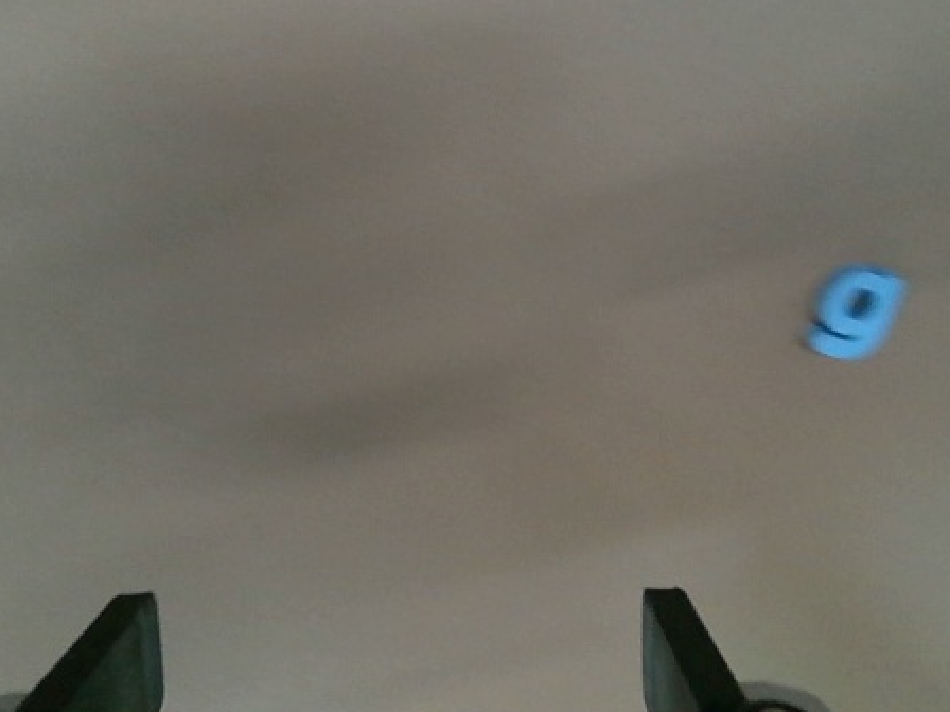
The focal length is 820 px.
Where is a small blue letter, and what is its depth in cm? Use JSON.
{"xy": [861, 299], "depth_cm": 27.8}
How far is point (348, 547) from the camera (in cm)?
31.5
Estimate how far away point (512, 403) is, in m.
0.29
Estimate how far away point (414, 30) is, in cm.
23.8
